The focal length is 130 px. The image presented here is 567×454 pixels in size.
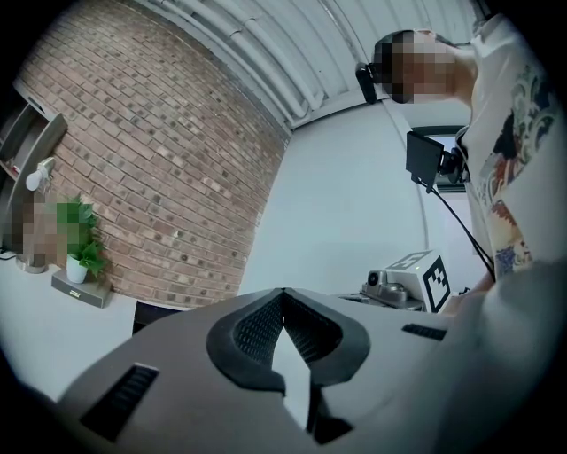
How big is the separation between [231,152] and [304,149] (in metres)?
0.688

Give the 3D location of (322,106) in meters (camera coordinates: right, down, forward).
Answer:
(0.440, -1.258, 1.131)

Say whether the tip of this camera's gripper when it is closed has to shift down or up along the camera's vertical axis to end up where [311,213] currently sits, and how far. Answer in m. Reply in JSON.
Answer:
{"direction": "up", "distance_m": 0.122}

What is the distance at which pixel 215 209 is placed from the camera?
804 millimetres

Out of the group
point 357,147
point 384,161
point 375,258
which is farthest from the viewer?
point 357,147

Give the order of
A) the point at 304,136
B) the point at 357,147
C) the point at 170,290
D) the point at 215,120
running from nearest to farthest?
the point at 170,290
the point at 215,120
the point at 357,147
the point at 304,136

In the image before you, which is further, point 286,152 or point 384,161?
point 286,152

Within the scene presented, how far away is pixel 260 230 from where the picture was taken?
1.047 m

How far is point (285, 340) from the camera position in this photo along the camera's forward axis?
21.42 inches

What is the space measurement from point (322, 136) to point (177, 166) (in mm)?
1222

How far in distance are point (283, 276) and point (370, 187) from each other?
2.372 feet

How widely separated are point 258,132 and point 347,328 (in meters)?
1.363

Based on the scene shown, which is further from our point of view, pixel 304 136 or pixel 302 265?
pixel 304 136

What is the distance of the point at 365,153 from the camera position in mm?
777

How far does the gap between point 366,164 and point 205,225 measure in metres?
1.082

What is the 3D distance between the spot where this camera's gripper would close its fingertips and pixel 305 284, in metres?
0.625

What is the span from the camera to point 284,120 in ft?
4.478

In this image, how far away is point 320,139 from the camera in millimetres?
1117

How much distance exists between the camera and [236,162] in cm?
91.4

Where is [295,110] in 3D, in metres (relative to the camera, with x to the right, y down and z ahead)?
(0.131, -1.095, 1.059)

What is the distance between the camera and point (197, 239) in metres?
0.712

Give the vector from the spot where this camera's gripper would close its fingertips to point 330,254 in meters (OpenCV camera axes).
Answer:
(0.242, 0.100, 0.542)

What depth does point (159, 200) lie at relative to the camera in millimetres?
550

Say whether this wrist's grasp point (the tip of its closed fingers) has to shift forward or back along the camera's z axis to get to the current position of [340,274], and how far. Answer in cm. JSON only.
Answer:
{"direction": "forward", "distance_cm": 46.8}

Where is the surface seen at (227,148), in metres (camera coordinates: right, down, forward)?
(-0.389, -0.540, 0.846)

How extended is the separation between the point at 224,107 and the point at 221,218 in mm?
861

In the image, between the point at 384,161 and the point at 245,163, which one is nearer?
the point at 384,161
